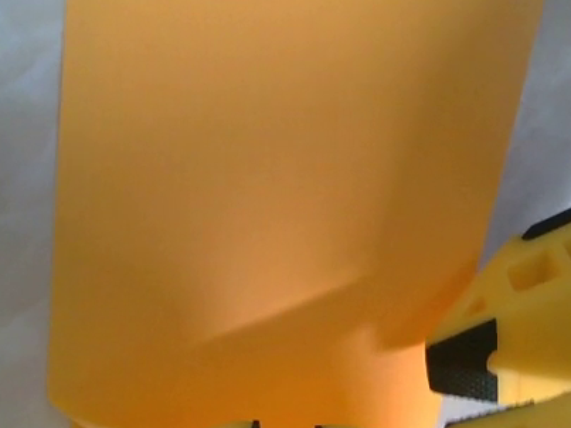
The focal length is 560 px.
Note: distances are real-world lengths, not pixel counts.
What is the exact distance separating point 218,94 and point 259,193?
2.0 cm

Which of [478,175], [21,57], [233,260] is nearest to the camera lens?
[21,57]

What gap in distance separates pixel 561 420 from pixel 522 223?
8.6 cm

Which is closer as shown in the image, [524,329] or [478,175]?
[524,329]

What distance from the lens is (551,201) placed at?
17.0cm

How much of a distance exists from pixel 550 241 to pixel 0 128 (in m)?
0.110

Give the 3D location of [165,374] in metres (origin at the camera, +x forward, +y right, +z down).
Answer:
(0.101, -0.022, 0.030)

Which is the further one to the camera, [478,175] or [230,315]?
[478,175]

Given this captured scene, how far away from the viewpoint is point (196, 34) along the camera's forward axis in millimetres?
89

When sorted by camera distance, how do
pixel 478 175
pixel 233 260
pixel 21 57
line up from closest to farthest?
1. pixel 21 57
2. pixel 233 260
3. pixel 478 175

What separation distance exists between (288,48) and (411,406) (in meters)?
0.104

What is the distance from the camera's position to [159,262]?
95mm

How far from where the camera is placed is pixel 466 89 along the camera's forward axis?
0.432 ft

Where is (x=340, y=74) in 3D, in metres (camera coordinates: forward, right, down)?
(0.108, 0.011, -0.026)

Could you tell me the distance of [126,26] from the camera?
0.082 m

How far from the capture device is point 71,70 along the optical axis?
3.10 inches

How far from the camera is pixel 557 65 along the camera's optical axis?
0.153 metres

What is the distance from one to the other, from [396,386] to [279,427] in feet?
0.127

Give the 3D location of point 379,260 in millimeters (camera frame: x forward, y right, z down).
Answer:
(128, 22, 11)

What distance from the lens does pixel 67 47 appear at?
0.078 meters

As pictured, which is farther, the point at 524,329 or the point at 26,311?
the point at 524,329

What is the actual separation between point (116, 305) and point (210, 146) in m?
0.031

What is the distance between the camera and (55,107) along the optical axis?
0.258 feet
